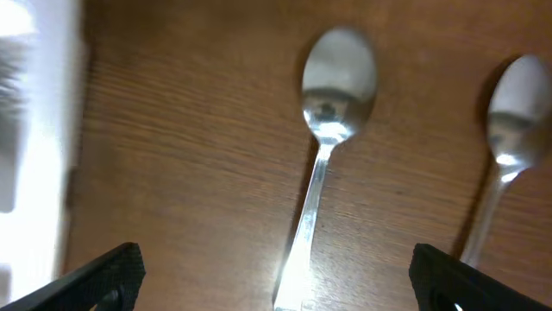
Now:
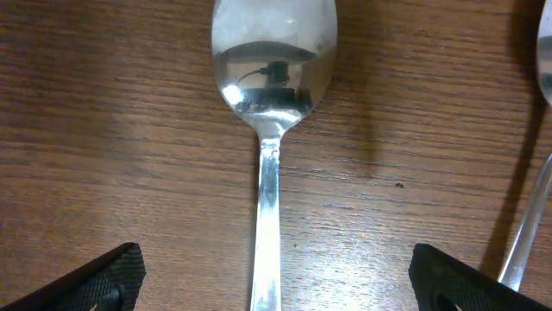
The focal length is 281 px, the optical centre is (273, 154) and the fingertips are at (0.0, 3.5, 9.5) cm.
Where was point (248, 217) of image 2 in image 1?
[295, 201]
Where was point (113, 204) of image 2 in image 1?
[203, 179]
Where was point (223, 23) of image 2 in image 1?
[311, 75]
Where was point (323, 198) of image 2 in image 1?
[347, 194]
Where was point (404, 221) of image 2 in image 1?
[399, 218]
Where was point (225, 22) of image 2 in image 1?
[312, 75]
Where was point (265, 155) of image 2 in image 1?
[319, 157]
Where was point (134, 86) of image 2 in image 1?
[238, 102]
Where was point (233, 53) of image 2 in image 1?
[313, 91]
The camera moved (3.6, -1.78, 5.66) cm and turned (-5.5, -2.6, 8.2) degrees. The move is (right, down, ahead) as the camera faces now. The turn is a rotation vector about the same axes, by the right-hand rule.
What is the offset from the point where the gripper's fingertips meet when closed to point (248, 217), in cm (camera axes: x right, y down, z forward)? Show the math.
Same point in image 1: (295, 201)
Lens distortion: small
Corrected for the turn = (295, 201) rotated by (5.5, 2.6, -8.2) degrees = (312, 169)
Disparity in x = 312 - 248 = 64 px
Pixels from centre = 312 - 273 = 39 px
Depth = (focal length × move right - pixels from centre × move ahead) / disparity = (281 × 3.6 - 39 × 5.66) / 64 = (1011.6 - 220.74) / 64 = 790.86 / 64 = 12.4 cm
Right of the camera = (x - centre x) × depth / focal length = (248 - 273) × 12.4 / 281 = -1.1 cm
Down from the camera = (y - centre y) × depth / focal length = (217 - 154) × 12.4 / 281 = 2.8 cm
From the fingertips = (right, down, depth) - fingertips = (-1.1, 2.8, 12.4) - (0.0, 3.5, 9.5) = (-1.1, -0.7, 2.9) cm
Between the fingers? no
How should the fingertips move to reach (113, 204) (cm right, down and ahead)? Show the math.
Same point in image 1: (203, 179)
Lens distortion: small
Corrected for the turn = (203, 179) rotated by (5.5, 2.6, -8.2) degrees = (219, 161)
Disparity in x = 219 - 113 = 106 px
Pixels from centre = 219 - 273 = -54 px
Depth = (focal length × move right - pixels from centre × move ahead) / disparity = (281 × 3.6 - (-54) × 5.66) / 106 = (1011.6 - (-305.64)) / 106 = 1317.24 / 106 = 12.4 cm
Right of the camera = (x - centre x) × depth / focal length = (113 - 273) × 12.4 / 281 = -7.1 cm
Down from the camera = (y - centre y) × depth / focal length = (204 - 154) × 12.4 / 281 = 2.2 cm
From the fingertips = (right, down, depth) - fingertips = (-7.1, 2.2, 12.4) - (0.0, 3.5, 9.5) = (-7.1, -1.3, 2.9) cm
Between the fingers? no
